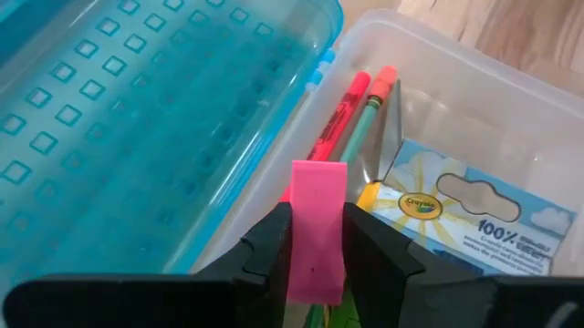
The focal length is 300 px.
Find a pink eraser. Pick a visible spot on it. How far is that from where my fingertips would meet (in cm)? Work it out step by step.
Where the fingertips would meet: pixel (321, 218), depth ≈ 11.0 cm
Pink eraser: pixel (319, 177), depth ≈ 9.6 cm
Ahead = object depth - fingertip depth = 9.6 - 11.0 = -1.4 cm
Right of the fingertips ≈ -0.2 cm
Down from the fingertips ≈ -1.6 cm
Distance = √(ahead² + right² + down²) = √((-1.4)² + (-0.2)² + (-1.6)²) = 2.1 cm
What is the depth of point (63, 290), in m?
0.033
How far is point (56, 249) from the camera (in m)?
0.135
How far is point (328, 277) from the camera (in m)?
0.096
